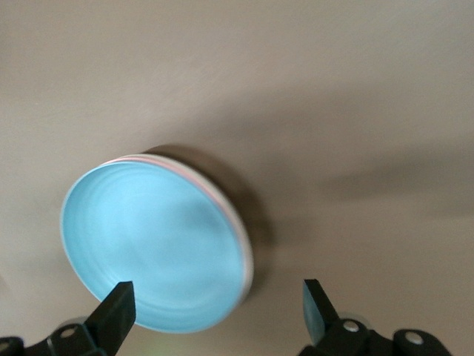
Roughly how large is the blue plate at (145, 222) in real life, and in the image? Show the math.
Actual size ≈ 19.3 cm
Edge pixels: (87, 173), (228, 314)
Size in the image = √((228 − 87)² + (314 − 173)²) = 199 px
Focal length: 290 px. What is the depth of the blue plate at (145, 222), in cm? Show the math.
Distance from the camera = focal length × actual size ÷ size in the image = 290 × 19.3 ÷ 199 = 28.1 cm
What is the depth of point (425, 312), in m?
0.24
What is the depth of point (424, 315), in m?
0.25
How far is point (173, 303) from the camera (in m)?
0.31
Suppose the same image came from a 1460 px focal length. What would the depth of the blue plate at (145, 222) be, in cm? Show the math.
Distance from the camera = focal length × actual size ÷ size in the image = 1460 × 19.3 ÷ 199 = 141.6 cm
